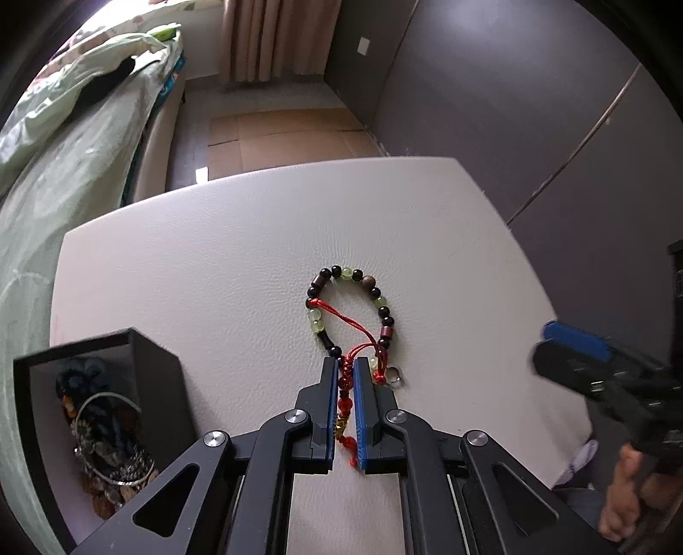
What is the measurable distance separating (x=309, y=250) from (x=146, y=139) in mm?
625

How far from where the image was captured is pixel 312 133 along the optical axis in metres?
0.930

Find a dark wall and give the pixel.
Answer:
[534,107]

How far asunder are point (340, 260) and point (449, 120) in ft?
2.348

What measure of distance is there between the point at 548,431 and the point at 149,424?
0.895 feet

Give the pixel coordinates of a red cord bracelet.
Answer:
[347,387]

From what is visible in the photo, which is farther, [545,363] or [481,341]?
[481,341]

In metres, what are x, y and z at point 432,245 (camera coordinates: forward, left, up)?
(0.203, -0.073, 0.042)

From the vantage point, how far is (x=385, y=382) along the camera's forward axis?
147mm

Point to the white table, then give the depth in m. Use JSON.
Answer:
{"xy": [239, 256], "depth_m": 0.165}

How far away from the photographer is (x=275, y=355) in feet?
0.478

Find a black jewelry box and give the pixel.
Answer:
(103, 410)

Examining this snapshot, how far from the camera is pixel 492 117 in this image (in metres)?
0.467

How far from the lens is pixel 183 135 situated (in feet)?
2.649

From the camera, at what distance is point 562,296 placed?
0.446m

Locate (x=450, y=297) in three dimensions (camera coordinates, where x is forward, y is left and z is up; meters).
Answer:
(0.186, -0.081, -0.001)

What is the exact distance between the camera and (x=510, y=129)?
17.21 inches

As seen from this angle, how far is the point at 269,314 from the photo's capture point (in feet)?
0.508

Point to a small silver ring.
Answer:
[395, 377]

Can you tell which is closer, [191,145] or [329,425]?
[329,425]

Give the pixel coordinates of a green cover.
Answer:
(64,141)

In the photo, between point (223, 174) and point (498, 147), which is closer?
point (498, 147)

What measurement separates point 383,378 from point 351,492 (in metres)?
0.072
